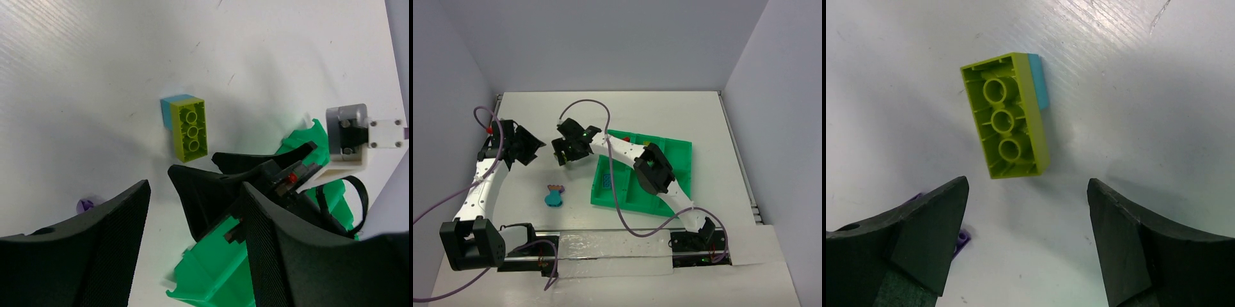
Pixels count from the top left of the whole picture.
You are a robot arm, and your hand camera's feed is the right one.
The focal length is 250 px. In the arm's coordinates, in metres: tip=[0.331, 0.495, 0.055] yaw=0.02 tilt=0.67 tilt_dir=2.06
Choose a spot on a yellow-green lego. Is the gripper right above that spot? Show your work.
Yellow-green lego: pixel (1008, 131)
Going straight down, the gripper lands at: (1043, 165)
Error right in the picture ≈ -0.005 m
Error up in the picture ≈ 0.034 m
Picture right, in the arm's axes = (cos(yaw), sin(yaw)) = (cos(0.02), sin(0.02)) = (1.000, 0.020)
Picture up, in the arm's axes = (-sin(yaw), cos(yaw)) = (-0.020, 1.000)
Move = error right * picture right + error up * picture up = -0.005 * (1.000, 0.020) + 0.034 * (-0.020, 1.000) = (-0.006, 0.034) m
New position = tip + move = (0.331, 0.495) + (-0.006, 0.034) = (0.325, 0.529) m
Length of the move = sqrt((-0.006)^2 + 0.034^2) = 0.035 m
Lined up (within 0.02 m)? 0.035 >= 0.02, so no
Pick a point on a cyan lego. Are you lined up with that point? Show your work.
Cyan lego: pixel (1040, 86)
Going straight down, the gripper lands at: (1043, 165)
Error right in the picture ≈ 0.002 m
Error up in the picture ≈ 0.055 m
Picture right, in the arm's axes = (cos(yaw), sin(yaw)) = (cos(0.02), sin(0.02)) = (1.000, 0.020)
Picture up, in the arm's axes = (-sin(yaw), cos(yaw)) = (-0.020, 1.000)
Move = error right * picture right + error up * picture up = 0.002 * (1.000, 0.020) + 0.055 * (-0.020, 1.000) = (0.001, 0.055) m
New position = tip + move = (0.331, 0.495) + (0.001, 0.055) = (0.332, 0.550) m
Length of the move = sqrt(0.001^2 + 0.055^2) = 0.055 m
Lined up (within 0.02 m)? 0.055 >= 0.02, so no
